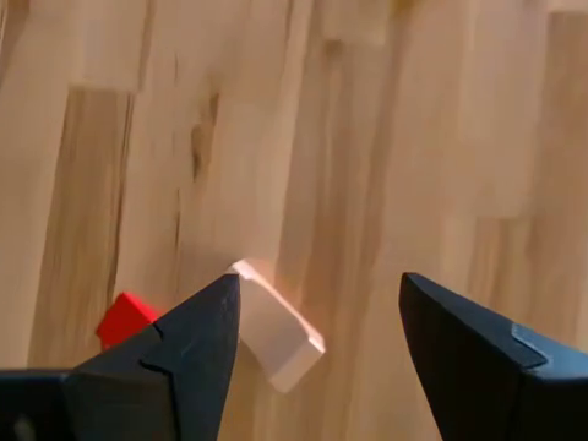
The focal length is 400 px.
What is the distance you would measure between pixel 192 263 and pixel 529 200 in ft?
0.62

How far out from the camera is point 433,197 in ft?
0.72

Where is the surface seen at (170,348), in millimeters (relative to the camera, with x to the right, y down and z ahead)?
(-20, 21, 65)

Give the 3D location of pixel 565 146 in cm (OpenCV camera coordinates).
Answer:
(14.9, -4.1, 22.0)

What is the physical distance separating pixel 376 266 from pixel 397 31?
5.21 inches

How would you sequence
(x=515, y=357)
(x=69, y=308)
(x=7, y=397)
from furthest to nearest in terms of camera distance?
1. (x=69, y=308)
2. (x=515, y=357)
3. (x=7, y=397)

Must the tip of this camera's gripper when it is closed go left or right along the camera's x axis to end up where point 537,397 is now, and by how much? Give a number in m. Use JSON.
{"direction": "right", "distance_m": 0.026}

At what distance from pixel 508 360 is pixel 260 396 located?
0.18 metres

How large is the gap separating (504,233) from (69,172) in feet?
0.80

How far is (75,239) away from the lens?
220mm

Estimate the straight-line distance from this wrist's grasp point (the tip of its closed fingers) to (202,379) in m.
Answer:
0.05

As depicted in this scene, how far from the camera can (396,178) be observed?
0.22 metres

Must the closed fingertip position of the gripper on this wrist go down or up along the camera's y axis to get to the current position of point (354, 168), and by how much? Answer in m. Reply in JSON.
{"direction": "up", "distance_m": 0.048}

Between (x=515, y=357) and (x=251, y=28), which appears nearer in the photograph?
(x=515, y=357)

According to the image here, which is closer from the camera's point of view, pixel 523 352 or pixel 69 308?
pixel 523 352

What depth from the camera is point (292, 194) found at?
0.22 metres

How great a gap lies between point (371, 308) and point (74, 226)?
17.2cm

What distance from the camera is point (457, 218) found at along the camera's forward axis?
0.22 metres

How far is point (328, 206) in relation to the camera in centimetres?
22.0

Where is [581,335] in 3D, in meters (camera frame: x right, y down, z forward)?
(0.155, 0.062, 0.215)

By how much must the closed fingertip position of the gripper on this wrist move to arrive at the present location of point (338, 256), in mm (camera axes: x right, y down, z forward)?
(16, 1, 109)

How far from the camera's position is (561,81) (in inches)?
8.71

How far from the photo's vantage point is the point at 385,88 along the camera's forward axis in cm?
22.2

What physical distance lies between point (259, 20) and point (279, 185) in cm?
9.5

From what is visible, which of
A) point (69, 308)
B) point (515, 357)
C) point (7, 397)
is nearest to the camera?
point (7, 397)

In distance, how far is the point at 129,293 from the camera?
21.8cm
